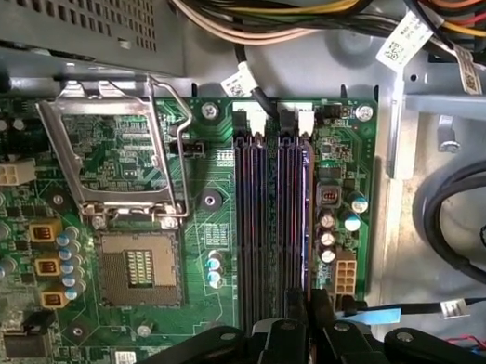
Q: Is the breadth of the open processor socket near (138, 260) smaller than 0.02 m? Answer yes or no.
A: No
